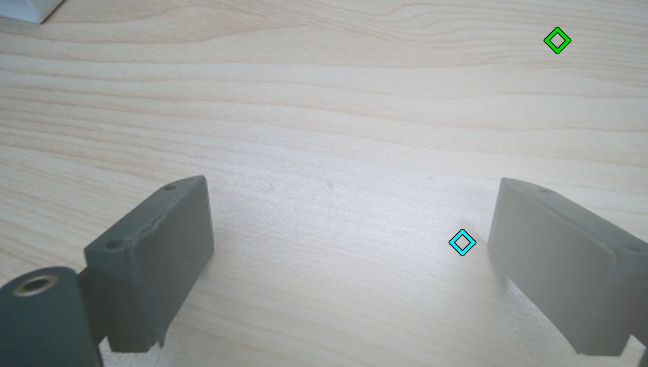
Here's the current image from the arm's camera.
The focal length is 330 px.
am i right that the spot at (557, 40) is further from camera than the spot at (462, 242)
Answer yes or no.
Yes

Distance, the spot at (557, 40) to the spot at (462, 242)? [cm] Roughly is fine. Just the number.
11

